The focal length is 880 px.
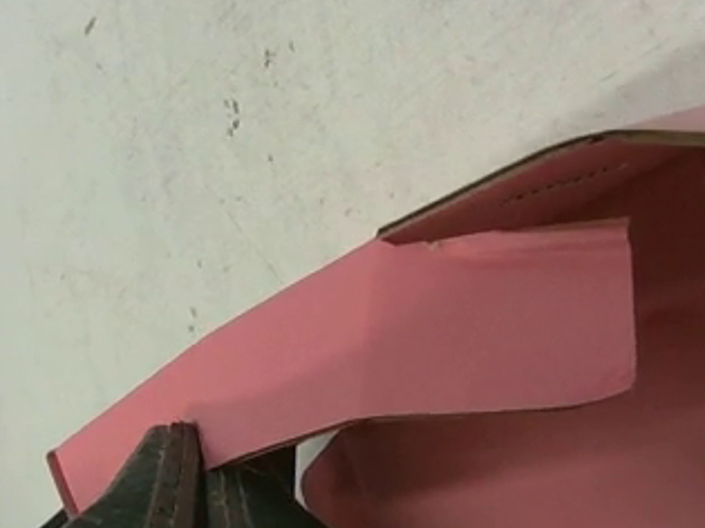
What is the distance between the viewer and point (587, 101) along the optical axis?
177 mm

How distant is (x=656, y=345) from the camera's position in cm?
16.7

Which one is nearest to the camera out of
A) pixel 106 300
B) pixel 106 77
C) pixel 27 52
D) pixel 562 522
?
pixel 562 522

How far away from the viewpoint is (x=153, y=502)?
0.10 metres

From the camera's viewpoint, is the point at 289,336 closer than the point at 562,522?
Yes

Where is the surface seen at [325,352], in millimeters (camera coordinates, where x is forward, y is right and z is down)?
(134, -4, 13)

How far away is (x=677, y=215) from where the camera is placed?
0.16 meters

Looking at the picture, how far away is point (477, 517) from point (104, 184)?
0.22m

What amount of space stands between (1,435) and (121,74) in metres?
0.31

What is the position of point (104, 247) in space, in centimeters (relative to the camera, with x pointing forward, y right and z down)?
(36.5, -10.5, -0.7)

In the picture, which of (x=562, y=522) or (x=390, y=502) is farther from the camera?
(x=390, y=502)

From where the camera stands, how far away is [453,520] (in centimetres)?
20.7

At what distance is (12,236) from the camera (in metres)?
0.46

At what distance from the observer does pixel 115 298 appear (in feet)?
1.19

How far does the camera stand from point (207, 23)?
0.913ft

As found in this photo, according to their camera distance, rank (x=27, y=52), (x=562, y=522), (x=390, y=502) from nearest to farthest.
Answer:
(x=562, y=522)
(x=390, y=502)
(x=27, y=52)

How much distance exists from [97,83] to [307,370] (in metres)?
0.25

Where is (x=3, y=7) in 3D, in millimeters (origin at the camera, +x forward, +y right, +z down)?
(422, -173, -128)

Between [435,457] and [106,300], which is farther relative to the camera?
[106,300]

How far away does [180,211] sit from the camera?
30.8 cm

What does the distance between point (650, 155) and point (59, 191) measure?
1.007ft

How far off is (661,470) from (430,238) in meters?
0.07
